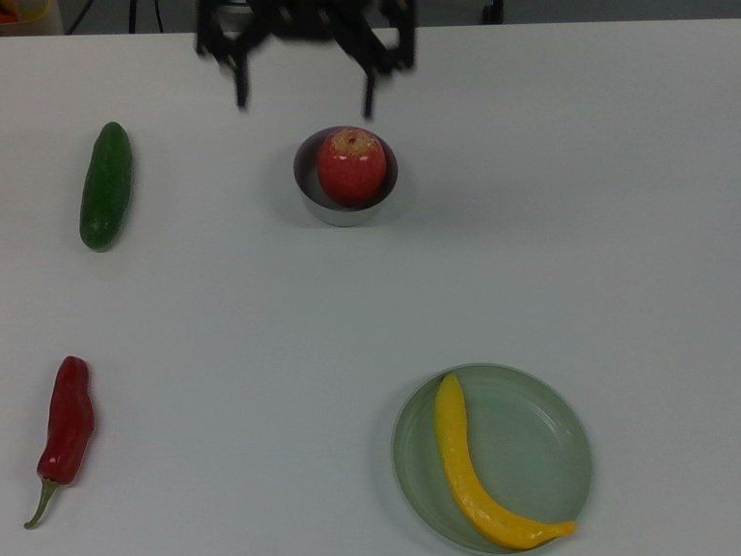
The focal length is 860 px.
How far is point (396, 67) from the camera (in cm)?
58.8
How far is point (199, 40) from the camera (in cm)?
58.9
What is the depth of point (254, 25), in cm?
57.0
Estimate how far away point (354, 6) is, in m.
0.557
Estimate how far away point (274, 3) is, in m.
0.557
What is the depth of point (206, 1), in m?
0.565
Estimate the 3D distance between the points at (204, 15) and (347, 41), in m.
0.097
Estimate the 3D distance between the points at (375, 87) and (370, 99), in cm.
1.2
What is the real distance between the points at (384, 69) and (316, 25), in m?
0.057
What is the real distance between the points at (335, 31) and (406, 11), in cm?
4.8
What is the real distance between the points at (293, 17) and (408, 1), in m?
0.076
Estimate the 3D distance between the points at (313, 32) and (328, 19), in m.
0.021
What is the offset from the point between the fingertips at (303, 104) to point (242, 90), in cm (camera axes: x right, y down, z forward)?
-4.4, -0.7, -1.3
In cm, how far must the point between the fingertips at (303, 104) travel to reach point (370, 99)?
5.2
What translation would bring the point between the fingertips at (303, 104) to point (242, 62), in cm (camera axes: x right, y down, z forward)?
-4.3, -2.2, -3.0
